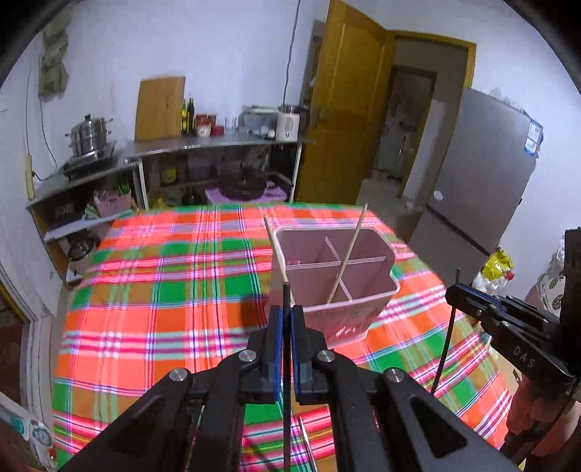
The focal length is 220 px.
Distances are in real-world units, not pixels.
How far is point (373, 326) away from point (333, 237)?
0.17 m

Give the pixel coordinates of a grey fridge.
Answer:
[483,174]

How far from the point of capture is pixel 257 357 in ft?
0.26

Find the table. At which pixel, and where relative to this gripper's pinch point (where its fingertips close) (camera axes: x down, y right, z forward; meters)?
(163, 291), offset (0.025, -0.200, 0.187)

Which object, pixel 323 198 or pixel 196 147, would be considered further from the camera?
pixel 323 198

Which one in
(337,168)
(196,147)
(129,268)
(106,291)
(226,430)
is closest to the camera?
(226,430)

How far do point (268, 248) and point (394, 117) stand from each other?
3832 mm

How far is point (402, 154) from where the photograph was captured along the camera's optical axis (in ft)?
11.15

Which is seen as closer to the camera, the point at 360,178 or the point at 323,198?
the point at 323,198

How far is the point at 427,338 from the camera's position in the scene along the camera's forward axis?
1.040 feet

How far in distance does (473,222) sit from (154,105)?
2.00 m

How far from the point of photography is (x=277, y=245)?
23.5 centimetres

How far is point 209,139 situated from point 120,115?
698mm

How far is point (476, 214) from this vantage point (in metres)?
0.84

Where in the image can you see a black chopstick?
(287, 399)

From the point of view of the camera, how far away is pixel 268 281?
0.37m

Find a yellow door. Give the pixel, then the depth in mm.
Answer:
(345,109), 1464 mm

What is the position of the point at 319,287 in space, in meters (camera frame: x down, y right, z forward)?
(0.040, 0.038, 0.266)

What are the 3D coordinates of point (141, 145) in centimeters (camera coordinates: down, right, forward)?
(-65.9, -89.1, 101.7)

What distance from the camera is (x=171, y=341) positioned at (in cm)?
25.9

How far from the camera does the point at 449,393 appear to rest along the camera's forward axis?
0.764ft

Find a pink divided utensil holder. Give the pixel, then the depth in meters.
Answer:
(349, 320), 0.260 meters
